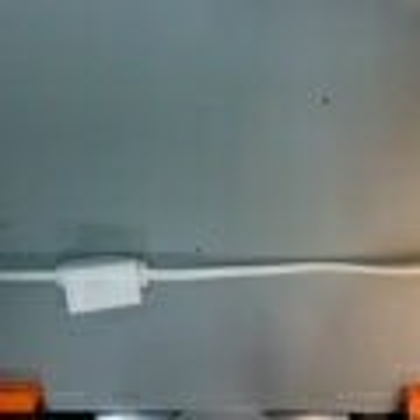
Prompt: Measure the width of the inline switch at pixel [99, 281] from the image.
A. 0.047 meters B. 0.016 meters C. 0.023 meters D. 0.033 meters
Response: D.

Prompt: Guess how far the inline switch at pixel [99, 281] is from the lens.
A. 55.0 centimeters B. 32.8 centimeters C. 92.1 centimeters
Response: B.

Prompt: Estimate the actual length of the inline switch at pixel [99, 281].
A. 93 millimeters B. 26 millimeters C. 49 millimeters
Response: C.

